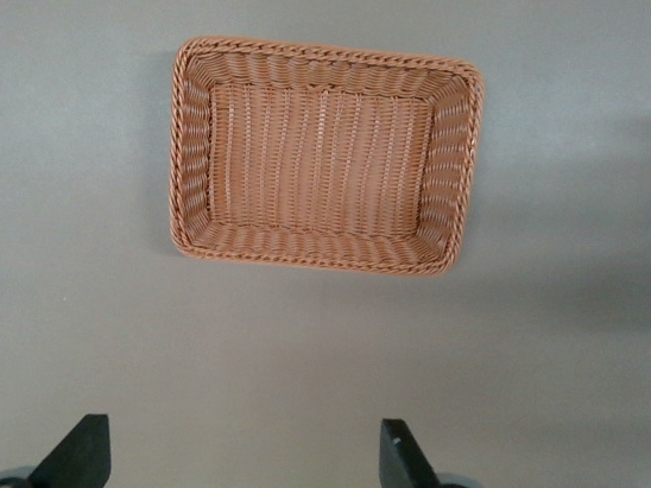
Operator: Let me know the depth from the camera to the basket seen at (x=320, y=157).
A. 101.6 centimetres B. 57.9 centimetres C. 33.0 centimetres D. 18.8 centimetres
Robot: B. 57.9 centimetres
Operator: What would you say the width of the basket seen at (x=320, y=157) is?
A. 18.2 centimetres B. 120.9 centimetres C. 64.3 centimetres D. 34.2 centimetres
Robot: D. 34.2 centimetres
